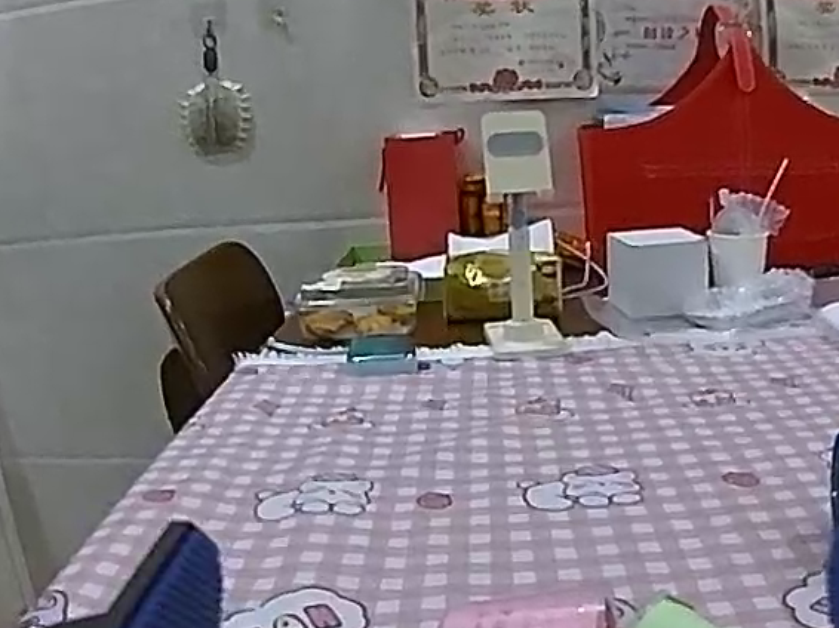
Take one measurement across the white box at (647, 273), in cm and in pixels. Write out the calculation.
True size: about 11.7 cm
Endpoints: (607, 273), (707, 273)
Size in the image = 707 - 607 = 100 px
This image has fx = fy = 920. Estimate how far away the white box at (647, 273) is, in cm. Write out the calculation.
Depth = focal length * true size / size in the image = 920 * 11.7 / 100 = 107.6 cm
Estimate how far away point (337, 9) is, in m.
1.359
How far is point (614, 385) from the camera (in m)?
0.802
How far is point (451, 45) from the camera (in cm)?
137.8
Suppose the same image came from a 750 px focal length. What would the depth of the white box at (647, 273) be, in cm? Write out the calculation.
Depth = focal length * true size / size in the image = 750 * 11.7 / 100 = 87.8 cm
